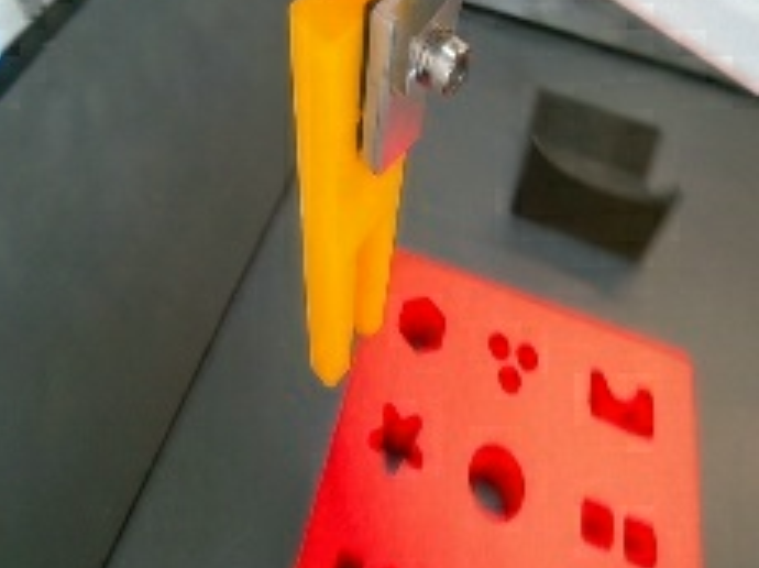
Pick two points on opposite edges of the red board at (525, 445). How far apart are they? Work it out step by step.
Actual span ≈ 24.2 cm
Edges: (331, 445), (694, 445)
Span in the image = 694 - 331 = 363 px
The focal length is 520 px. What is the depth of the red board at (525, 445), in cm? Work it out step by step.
Depth = focal length · actual span / span in the image = 520 · 24.2 / 363 = 34.7 cm
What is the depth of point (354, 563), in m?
0.320
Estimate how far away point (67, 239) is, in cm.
36.8
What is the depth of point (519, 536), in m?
0.318
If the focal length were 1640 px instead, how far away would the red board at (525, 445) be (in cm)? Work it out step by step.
Depth = focal length · actual span / span in the image = 1640 · 24.2 / 363 = 109.3 cm
